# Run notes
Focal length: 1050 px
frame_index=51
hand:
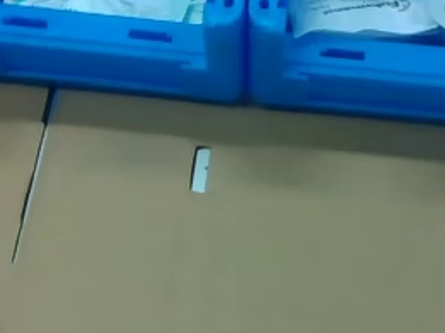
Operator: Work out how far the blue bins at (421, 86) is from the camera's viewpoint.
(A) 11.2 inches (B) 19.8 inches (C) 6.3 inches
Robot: B
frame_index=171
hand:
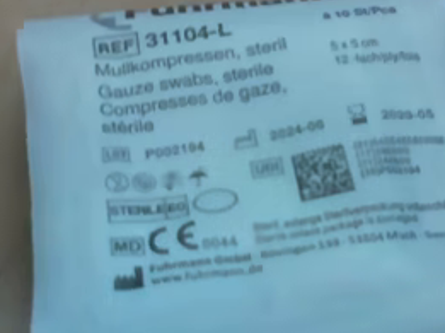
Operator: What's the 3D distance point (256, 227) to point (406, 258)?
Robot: 0.9 inches
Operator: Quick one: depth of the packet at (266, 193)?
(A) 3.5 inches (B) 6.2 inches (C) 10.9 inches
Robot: B
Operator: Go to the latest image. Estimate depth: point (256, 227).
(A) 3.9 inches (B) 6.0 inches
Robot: B
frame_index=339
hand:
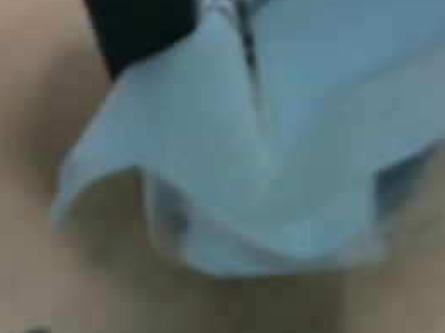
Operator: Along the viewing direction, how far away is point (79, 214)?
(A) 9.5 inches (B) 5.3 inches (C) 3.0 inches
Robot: B
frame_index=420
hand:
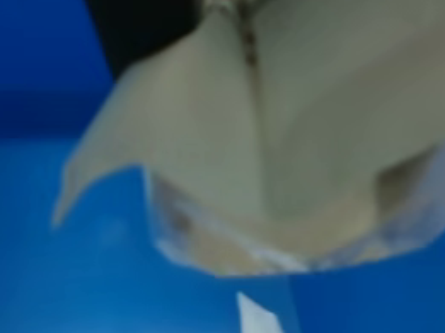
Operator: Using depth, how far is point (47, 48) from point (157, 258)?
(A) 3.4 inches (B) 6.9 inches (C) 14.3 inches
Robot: A
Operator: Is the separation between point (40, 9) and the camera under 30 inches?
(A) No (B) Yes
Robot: B
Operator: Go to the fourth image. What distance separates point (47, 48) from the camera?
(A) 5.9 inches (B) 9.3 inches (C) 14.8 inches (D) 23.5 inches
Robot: C
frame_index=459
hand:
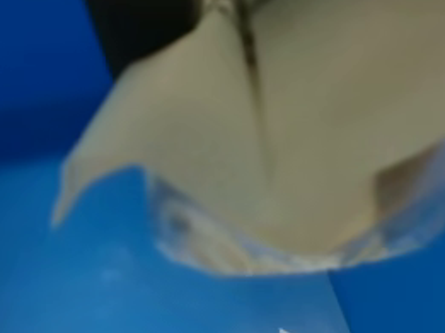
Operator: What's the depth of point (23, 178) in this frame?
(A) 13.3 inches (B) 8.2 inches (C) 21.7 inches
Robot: A
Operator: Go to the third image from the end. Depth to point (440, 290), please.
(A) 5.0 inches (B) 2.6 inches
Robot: A
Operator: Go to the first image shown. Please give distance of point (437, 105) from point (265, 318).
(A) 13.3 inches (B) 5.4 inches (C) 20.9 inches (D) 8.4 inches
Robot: B
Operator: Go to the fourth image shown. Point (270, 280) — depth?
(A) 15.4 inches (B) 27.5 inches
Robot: A
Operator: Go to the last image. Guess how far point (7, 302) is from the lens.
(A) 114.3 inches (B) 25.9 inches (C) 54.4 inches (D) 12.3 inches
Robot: D
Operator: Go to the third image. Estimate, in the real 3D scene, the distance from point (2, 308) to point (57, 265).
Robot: 0.3 inches
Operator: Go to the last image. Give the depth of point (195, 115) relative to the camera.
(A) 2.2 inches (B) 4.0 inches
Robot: B
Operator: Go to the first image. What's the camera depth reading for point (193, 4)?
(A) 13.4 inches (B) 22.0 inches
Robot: B
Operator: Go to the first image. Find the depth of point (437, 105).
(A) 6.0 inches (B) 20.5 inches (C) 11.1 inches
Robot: B
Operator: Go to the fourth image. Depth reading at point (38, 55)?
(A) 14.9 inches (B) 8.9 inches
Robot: A
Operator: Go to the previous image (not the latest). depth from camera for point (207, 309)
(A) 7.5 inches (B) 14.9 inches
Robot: B
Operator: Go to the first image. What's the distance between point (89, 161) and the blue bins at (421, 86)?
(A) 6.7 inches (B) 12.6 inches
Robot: A
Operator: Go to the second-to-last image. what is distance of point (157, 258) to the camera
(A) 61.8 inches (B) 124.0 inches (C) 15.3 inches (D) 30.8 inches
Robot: C
